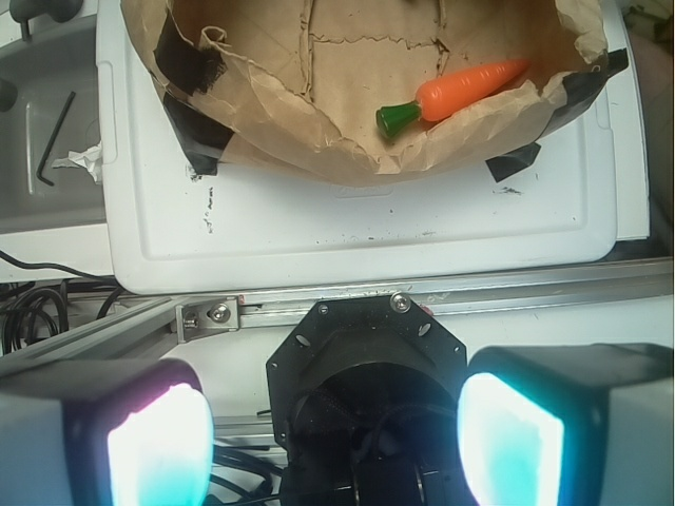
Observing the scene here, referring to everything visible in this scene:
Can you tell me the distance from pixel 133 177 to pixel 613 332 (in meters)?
0.428

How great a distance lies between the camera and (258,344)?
0.900 feet

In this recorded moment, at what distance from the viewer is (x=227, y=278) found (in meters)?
0.273

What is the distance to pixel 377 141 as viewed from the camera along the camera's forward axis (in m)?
0.248

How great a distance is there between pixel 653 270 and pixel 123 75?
49.3cm

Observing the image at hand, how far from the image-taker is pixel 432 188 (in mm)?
280

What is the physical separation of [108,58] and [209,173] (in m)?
0.134

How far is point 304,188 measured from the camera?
0.915ft

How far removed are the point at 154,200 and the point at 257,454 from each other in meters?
0.217

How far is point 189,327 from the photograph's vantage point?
26.2cm

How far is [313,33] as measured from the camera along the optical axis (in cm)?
24.8

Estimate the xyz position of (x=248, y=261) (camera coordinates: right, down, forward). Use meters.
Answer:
(-0.057, 0.003, 0.274)

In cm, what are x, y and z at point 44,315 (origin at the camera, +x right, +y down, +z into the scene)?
(-22.2, 4.7, 26.5)

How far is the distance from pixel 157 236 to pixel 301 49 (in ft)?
0.586

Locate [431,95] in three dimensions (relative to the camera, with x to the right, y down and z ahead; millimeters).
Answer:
(74, -108, 227)

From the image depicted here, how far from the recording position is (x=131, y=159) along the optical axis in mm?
272

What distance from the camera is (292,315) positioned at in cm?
27.4

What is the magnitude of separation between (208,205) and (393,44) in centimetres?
18.6
